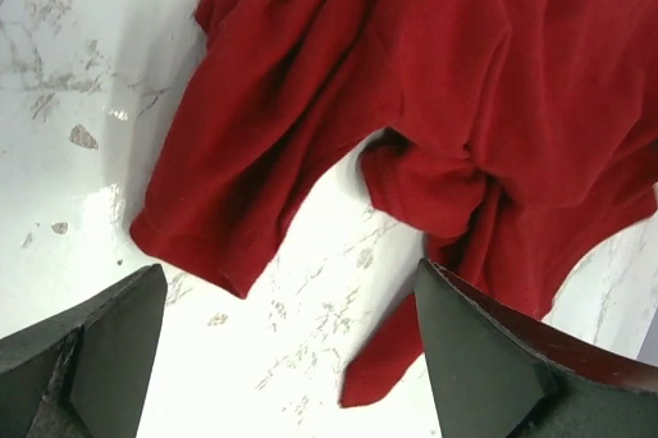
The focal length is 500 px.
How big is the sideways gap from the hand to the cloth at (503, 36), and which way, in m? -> right 0.091
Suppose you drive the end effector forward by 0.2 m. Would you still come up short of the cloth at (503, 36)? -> Nope.
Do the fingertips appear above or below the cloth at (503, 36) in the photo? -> Below.
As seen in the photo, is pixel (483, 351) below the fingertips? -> Yep.
